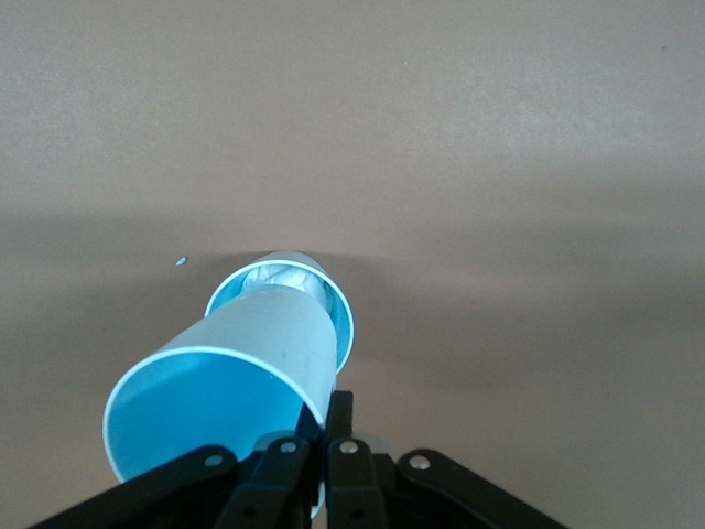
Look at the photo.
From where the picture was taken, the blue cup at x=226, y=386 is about 7.6 in away.
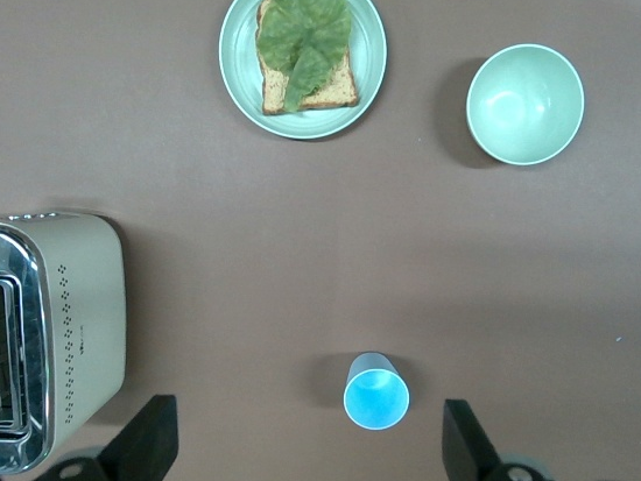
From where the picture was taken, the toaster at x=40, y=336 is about 16.9 in away.
